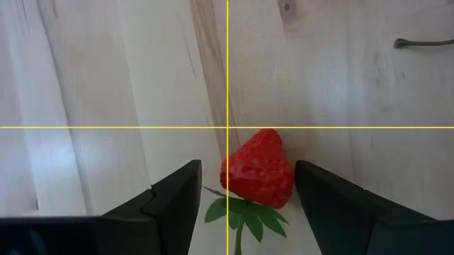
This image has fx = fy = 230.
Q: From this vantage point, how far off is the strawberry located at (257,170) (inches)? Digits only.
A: 3
